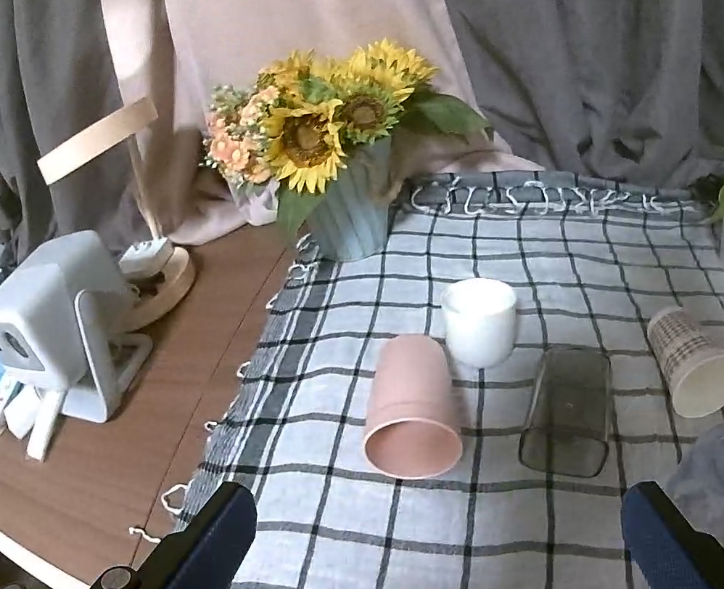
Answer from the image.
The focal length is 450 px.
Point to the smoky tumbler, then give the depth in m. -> (567, 412), 0.342 m
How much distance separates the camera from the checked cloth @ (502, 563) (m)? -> Estimated at 0.256 m.
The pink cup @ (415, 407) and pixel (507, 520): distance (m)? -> I'd say 0.110 m.
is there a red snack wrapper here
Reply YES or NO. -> NO
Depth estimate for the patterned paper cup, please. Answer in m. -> Estimated at 0.282 m.
